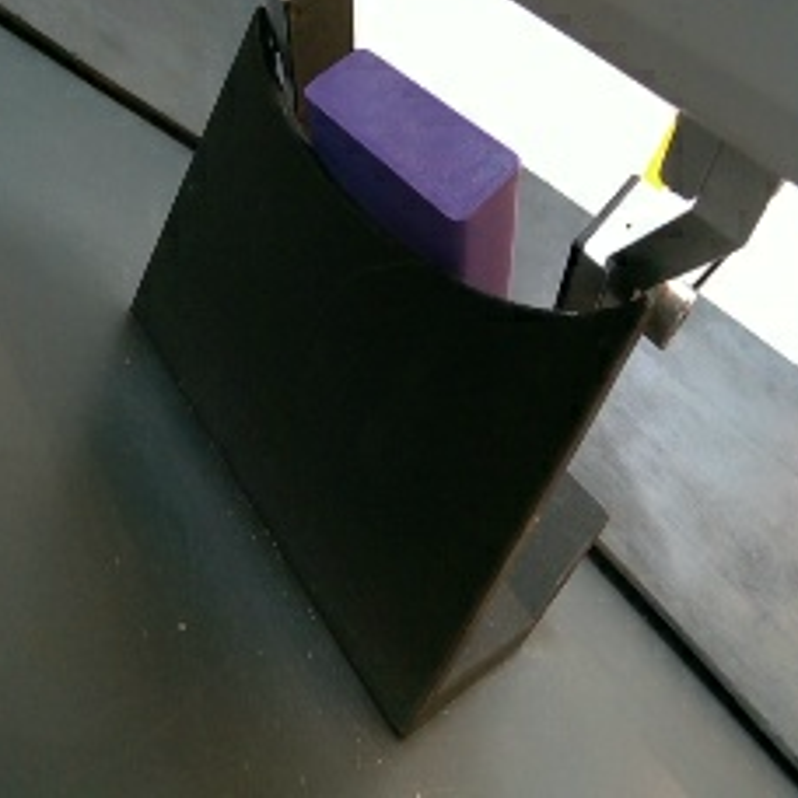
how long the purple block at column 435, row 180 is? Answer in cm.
5.6 cm
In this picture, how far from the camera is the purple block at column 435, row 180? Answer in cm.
11.2 cm
